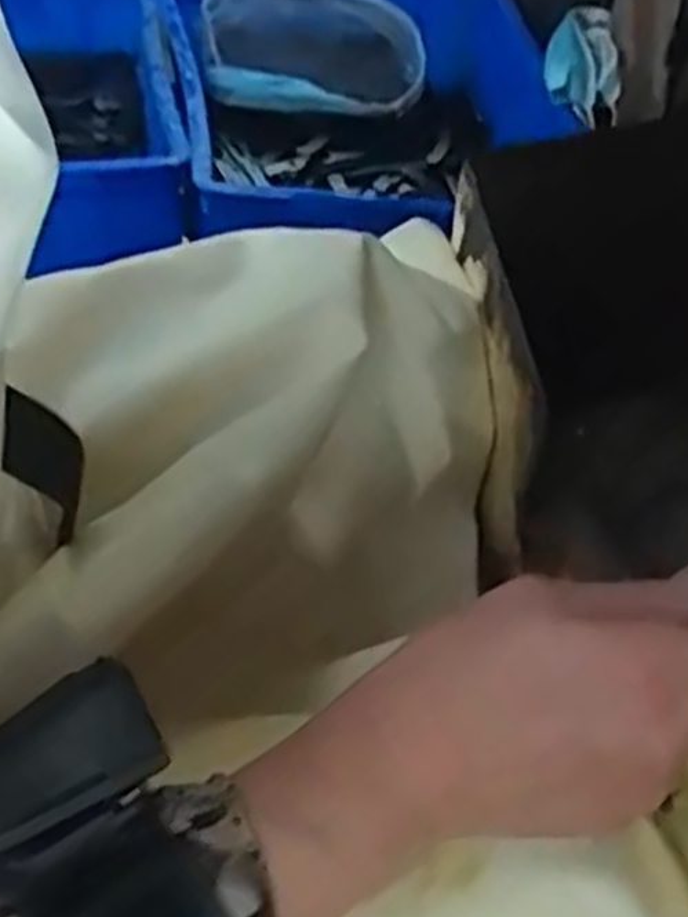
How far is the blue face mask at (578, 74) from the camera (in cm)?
77.9
